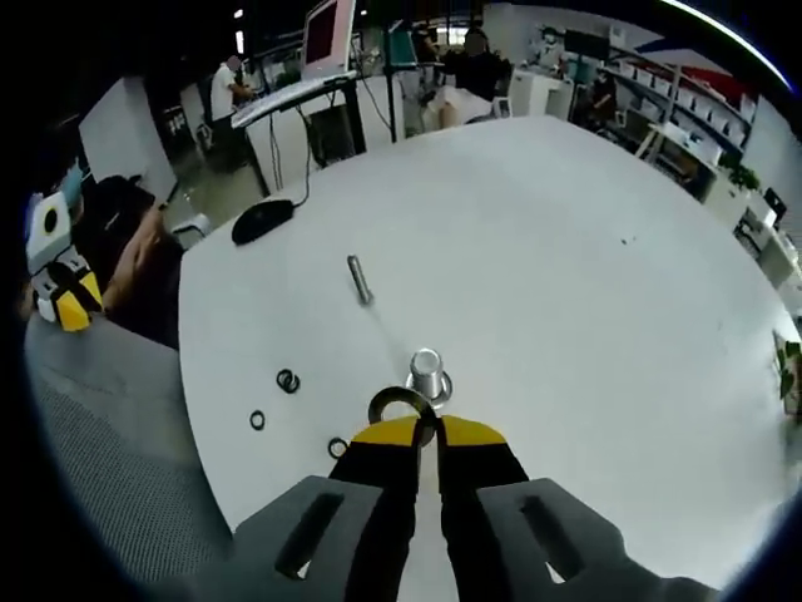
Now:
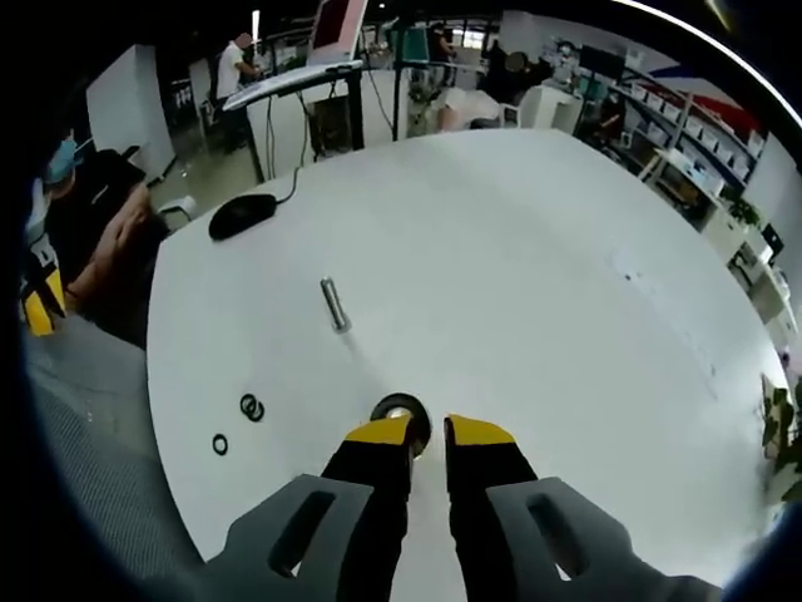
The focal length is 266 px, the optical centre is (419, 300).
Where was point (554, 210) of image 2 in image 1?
[550, 189]
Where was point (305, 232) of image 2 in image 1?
[323, 229]
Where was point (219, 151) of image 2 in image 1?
[221, 172]
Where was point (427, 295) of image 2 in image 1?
[440, 270]
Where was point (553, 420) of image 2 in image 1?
[566, 371]
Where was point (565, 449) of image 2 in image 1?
[581, 397]
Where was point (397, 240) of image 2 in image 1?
[409, 227]
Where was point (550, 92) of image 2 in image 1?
[541, 80]
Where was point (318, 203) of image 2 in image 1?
[333, 203]
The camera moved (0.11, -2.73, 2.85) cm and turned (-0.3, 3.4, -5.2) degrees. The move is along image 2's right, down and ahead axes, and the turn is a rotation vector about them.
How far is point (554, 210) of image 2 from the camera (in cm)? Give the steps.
Match in image 1: (550, 189)
Lens distortion: too large to triangulate
Depth ≈ 36.5 cm
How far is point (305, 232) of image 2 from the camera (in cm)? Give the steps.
Match in image 1: (323, 229)
Lens distortion: too large to triangulate
Depth ≈ 30.2 cm
